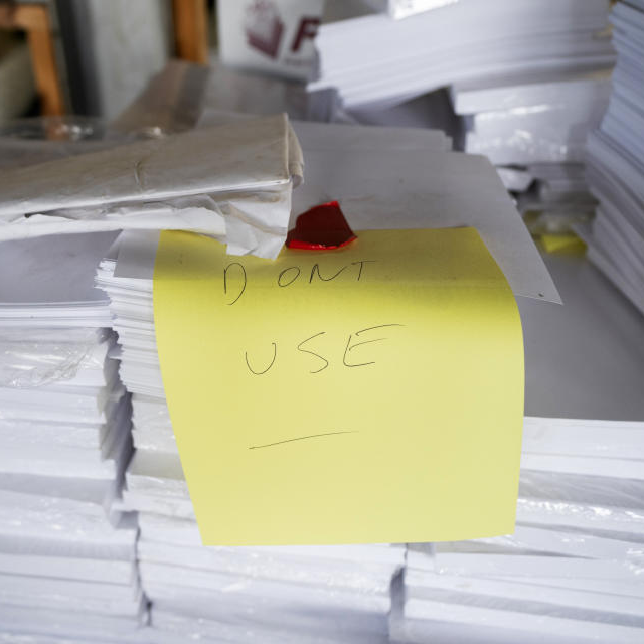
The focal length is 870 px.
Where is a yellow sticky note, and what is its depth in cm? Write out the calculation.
Pixel: (344, 388)
Opposite edges: (160, 355), (522, 419)
Span in pixels = √((522 - 160)² + (419 - 355)²) = 368 px
True span ≈ 21.5 cm
Distance = focal length × true span / span in pixels = 870 × 21.5 / 368 = 50.8 cm
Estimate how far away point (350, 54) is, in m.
0.75
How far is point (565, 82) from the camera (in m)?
0.72
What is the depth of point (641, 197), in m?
0.62
